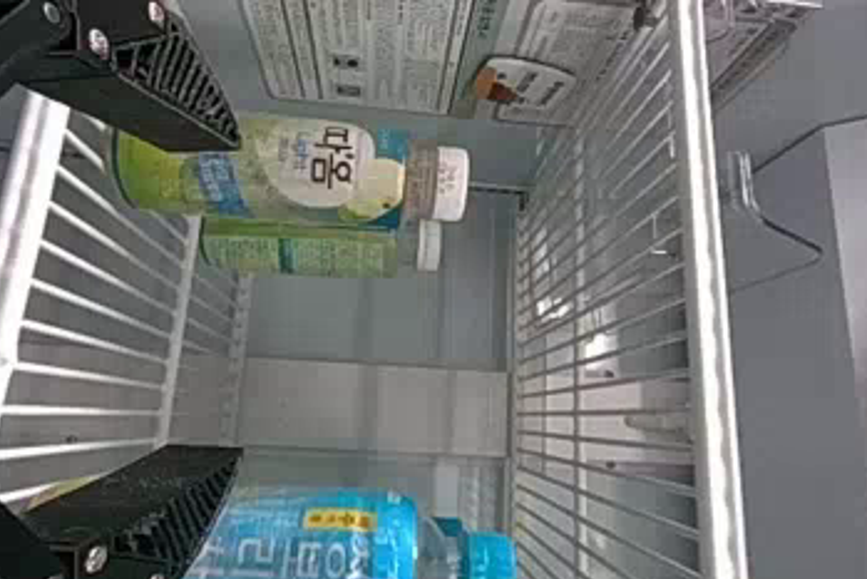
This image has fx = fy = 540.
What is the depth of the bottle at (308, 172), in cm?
26.4
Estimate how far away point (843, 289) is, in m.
0.392
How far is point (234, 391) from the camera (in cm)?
51.7
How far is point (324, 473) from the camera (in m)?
0.529
